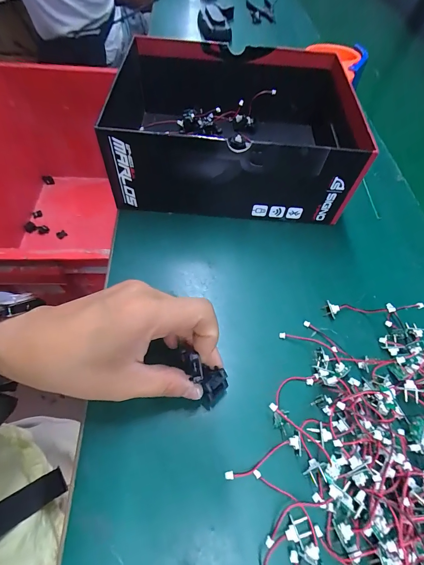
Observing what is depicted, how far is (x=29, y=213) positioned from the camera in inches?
32.17

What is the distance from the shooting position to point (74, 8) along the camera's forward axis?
74.8cm

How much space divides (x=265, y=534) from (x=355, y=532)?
54 mm

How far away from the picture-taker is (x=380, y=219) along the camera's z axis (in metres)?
0.332

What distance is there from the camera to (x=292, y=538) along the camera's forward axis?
175 millimetres

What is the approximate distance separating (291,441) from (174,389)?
0.089 meters

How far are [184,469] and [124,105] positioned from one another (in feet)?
1.442

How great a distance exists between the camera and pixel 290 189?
0.942 ft

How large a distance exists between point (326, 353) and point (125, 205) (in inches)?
9.55

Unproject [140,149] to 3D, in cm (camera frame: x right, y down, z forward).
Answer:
(-6.2, -11.5, 25.5)

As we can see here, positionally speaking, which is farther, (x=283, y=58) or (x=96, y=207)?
(x=96, y=207)

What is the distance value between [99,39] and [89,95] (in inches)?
10.26

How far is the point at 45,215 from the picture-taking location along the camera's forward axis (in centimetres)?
82.9

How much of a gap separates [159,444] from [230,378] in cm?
7.1

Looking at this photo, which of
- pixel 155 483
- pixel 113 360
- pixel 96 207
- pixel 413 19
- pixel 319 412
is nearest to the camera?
pixel 113 360

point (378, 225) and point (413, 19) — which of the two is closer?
point (378, 225)

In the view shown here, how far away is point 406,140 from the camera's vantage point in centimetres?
154.0

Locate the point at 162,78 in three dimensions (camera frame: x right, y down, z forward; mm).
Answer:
(-60, -249, 359)

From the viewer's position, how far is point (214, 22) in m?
0.570

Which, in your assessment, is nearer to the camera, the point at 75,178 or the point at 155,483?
the point at 155,483

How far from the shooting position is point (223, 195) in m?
0.294

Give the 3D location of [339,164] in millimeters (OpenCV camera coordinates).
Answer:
(113, -105, 261)

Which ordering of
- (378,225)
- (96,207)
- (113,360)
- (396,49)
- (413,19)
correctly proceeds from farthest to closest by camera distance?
(396,49) > (413,19) > (96,207) > (378,225) > (113,360)
